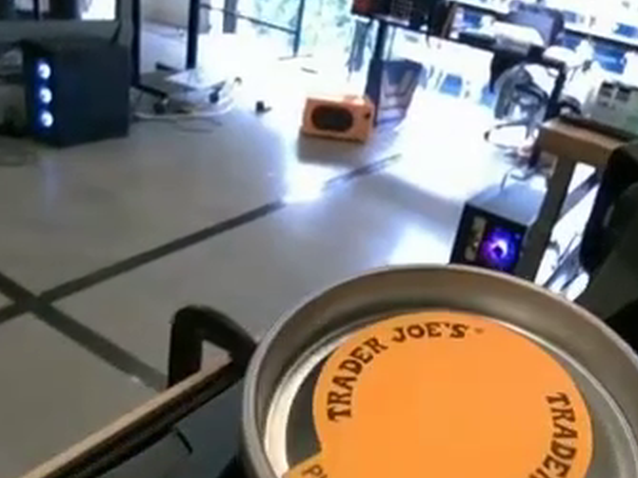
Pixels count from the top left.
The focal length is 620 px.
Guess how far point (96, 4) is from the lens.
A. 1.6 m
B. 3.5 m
B. 3.5 m
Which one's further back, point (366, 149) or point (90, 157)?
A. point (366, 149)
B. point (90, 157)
A. point (366, 149)
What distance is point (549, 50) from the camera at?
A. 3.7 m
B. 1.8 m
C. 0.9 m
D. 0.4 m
A. 3.7 m
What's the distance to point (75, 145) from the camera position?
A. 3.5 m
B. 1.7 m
A. 3.5 m
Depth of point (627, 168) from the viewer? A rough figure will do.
0.2 m
